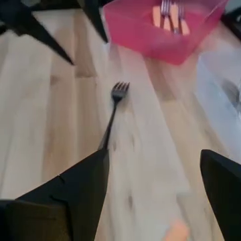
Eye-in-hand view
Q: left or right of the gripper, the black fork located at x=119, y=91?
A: Left.
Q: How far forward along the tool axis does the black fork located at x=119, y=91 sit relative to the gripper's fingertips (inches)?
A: 9.8 inches from the fingertips.
